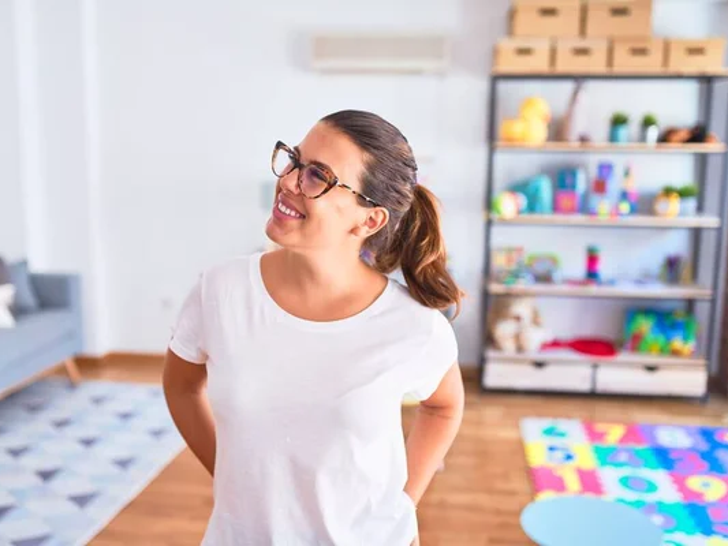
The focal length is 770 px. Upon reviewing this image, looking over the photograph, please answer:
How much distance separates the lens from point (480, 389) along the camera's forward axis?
4.59 metres

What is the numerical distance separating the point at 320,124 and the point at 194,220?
154 inches

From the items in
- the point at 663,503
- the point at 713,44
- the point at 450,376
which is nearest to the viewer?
the point at 450,376

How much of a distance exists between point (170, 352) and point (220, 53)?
3.84 m

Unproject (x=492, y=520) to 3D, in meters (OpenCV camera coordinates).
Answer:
(0.49, 0.95, 2.98)

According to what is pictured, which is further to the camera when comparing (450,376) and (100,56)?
(100,56)

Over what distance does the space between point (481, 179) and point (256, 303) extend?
12.3 feet

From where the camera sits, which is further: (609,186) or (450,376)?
(609,186)

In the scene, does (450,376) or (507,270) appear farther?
(507,270)

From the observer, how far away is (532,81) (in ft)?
15.0

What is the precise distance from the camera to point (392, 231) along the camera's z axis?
1.23 meters

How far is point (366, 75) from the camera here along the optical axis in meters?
4.63

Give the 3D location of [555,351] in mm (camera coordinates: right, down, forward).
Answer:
(1108, 455, 4497)

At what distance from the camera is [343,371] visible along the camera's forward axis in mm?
1059

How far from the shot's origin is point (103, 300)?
5004 mm

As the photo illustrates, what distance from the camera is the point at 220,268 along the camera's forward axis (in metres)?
1.15

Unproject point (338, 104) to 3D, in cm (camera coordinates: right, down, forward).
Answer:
(-16, -103, 471)

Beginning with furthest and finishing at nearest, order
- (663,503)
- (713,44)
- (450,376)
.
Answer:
(713,44) > (663,503) > (450,376)

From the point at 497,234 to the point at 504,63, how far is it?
104 centimetres

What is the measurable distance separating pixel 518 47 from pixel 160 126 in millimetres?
2221

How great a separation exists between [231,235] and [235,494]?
12.7 feet

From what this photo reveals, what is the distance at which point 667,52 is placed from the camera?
4191 millimetres

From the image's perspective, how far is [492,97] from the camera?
4407mm
